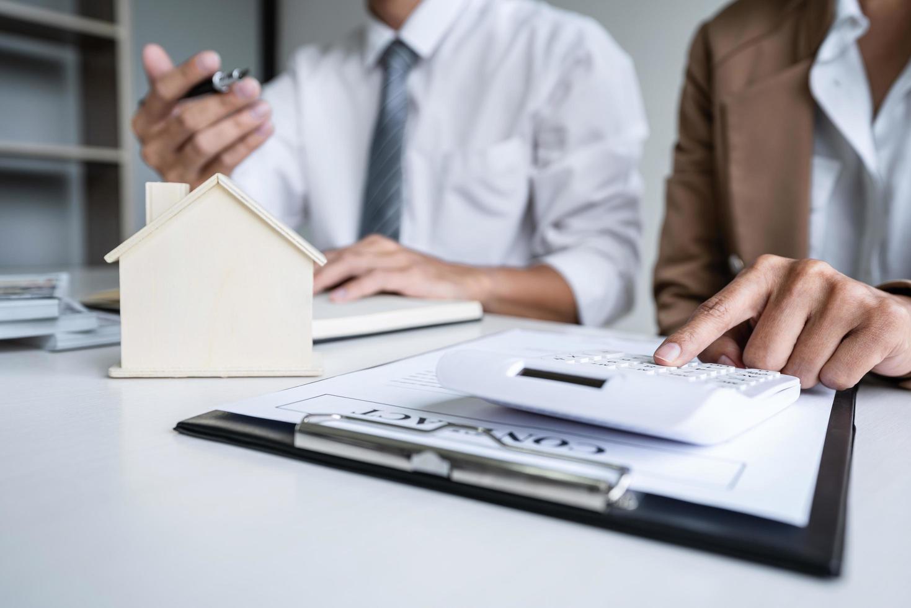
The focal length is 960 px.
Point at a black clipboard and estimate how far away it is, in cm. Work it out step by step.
Pixel: (644, 515)
Opposite edges: (175, 429), (844, 524)
Apparent size = √((844 - 175)² + (524 - 429)²) = 676 px
Physical size ≈ 21.2 cm
Distance from the camera = focal length × physical size / apparent size = 960 × 21.2 / 676 = 30.1 cm
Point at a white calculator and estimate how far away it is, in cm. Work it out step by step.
Pixel: (625, 390)
Opposite edges: (436, 374), (786, 407)
Apparent size = √((786 - 436)² + (407 - 374)²) = 352 px
Physical size ≈ 13.1 cm
Distance from the camera = focal length × physical size / apparent size = 960 × 13.1 / 352 = 35.7 cm
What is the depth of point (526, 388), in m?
0.359
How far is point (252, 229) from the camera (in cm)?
46.5
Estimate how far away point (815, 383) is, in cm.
46.9
